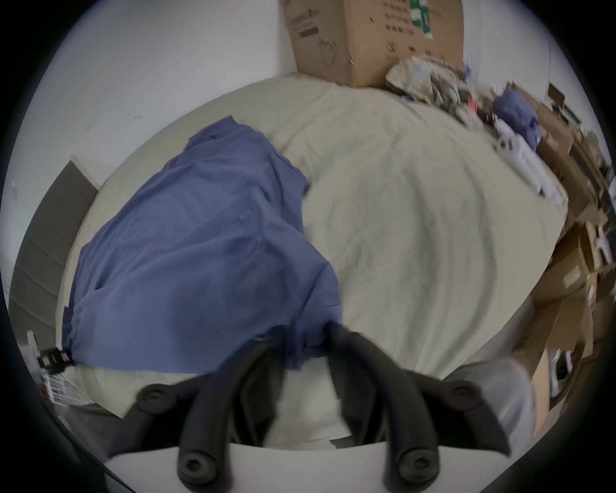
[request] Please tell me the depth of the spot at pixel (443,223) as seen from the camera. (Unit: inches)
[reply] approximately 6 inches
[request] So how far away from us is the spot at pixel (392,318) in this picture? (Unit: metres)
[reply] approximately 0.12 metres
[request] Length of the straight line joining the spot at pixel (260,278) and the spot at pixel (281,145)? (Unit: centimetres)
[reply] approximately 20 centimetres
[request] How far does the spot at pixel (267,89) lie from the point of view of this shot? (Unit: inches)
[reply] approximately 19 inches
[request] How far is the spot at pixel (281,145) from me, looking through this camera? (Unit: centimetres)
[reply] approximately 25 centimetres
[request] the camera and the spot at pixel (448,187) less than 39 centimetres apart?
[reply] yep
